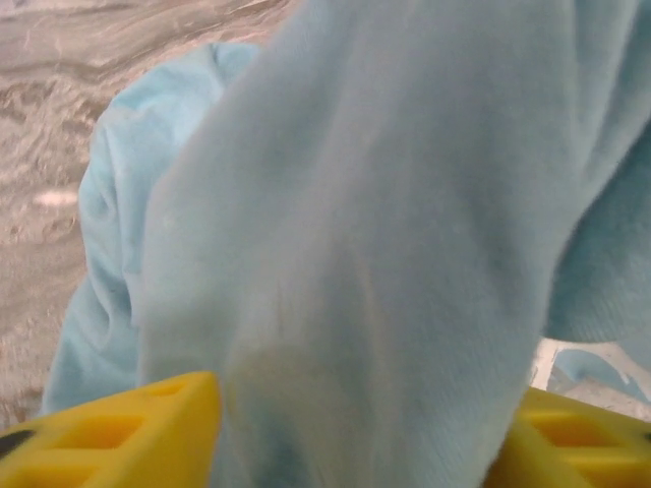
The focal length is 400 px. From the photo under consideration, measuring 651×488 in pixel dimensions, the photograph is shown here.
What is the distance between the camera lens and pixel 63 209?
28.0 cm

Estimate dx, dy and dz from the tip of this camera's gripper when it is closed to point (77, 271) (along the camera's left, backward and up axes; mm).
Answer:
(166, -165, 17)

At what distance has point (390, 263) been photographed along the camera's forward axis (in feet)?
0.210

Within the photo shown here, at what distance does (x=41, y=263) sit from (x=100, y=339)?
9.9cm

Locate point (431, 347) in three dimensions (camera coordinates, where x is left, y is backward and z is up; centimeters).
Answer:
(-1.5, -6.0, -1.6)

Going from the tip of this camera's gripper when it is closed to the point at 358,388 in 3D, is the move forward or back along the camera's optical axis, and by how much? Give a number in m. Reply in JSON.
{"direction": "back", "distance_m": 0.022}

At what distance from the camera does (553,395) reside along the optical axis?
76 millimetres

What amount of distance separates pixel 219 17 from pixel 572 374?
406 millimetres

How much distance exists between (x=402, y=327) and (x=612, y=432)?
39 millimetres

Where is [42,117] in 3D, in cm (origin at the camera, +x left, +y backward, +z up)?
(23.5, -32.1, 10.4)

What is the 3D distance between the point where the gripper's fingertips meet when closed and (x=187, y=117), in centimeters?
24.4

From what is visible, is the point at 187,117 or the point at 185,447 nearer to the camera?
the point at 185,447

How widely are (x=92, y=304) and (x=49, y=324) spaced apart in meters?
0.054

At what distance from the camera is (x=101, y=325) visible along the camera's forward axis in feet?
0.682

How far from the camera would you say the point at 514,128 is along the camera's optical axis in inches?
2.29

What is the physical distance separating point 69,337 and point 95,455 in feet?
0.591

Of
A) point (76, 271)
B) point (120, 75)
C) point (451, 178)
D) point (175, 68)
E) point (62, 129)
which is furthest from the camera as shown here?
point (120, 75)

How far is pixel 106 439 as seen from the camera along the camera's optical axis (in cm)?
7.3

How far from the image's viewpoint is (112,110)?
0.870 ft

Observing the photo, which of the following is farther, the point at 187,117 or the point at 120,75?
the point at 120,75

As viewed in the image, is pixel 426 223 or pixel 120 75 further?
pixel 120 75

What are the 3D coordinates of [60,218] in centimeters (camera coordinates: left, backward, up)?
(18.9, -27.7, 1.9)

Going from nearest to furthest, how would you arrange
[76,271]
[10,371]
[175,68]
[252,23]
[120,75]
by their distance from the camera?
1. [10,371]
2. [76,271]
3. [175,68]
4. [120,75]
5. [252,23]

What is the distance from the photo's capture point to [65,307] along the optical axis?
0.247 m

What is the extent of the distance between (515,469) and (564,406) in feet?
0.057

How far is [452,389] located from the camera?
0.195 feet

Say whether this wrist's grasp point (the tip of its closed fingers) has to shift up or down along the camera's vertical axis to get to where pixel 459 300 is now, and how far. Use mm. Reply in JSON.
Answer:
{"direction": "up", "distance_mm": 27}
